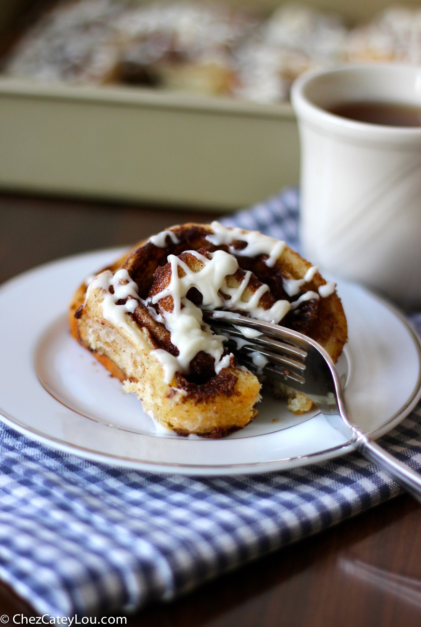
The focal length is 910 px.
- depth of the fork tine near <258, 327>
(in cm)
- approximately 32.7 centimeters
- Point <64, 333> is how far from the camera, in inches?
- approximately 14.6 inches
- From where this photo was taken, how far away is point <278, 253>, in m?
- approximately 0.343 meters
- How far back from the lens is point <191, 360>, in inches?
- approximately 12.4 inches
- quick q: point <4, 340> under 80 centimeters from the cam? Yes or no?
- yes
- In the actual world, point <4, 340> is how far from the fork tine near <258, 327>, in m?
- approximately 0.103 meters
